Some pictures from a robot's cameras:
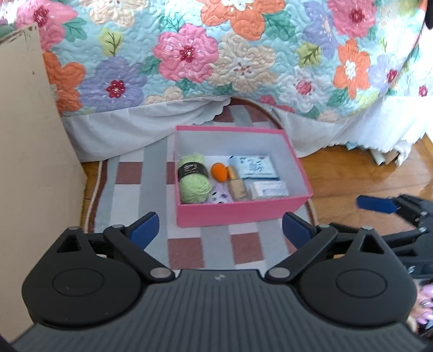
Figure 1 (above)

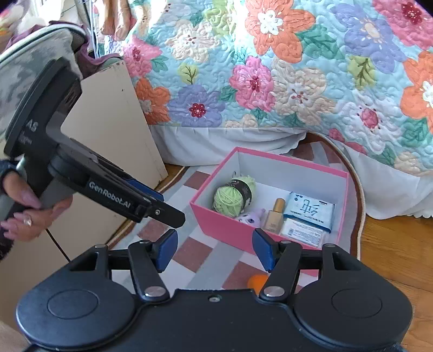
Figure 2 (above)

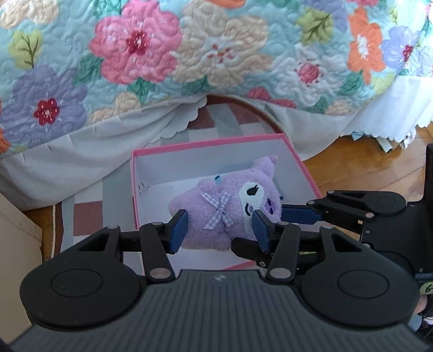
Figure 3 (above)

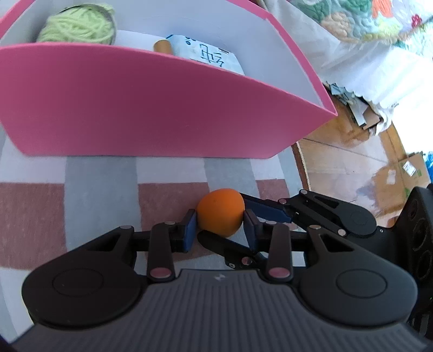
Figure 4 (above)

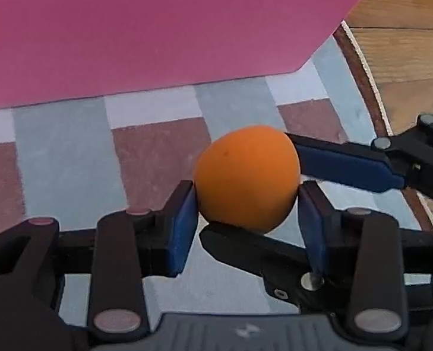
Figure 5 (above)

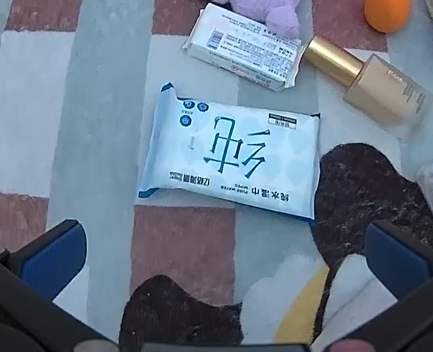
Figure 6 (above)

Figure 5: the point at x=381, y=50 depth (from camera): 43.3 cm
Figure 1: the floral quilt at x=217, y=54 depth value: 39.7 cm
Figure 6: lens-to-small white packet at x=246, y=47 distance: 31.9 cm
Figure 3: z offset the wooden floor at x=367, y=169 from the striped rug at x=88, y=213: 22.3 cm
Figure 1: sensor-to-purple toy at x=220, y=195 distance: 44.8 cm
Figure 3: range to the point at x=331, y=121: 40.1 cm
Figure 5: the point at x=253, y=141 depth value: 15.4 cm
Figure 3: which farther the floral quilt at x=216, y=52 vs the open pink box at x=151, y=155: the open pink box
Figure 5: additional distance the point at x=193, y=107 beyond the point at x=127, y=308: 24.9 cm
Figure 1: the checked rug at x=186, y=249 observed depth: 39.6 cm
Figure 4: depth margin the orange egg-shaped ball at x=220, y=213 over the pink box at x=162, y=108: 3.7 cm
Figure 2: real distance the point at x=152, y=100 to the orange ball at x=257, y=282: 54.4 cm
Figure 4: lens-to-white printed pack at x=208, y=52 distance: 25.4 cm
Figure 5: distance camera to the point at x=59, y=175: 26.7 cm
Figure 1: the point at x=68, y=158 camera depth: 33.1 cm
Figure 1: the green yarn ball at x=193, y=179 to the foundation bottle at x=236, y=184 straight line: 12.3 cm
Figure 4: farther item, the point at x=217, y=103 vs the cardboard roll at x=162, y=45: the cardboard roll at x=162, y=45
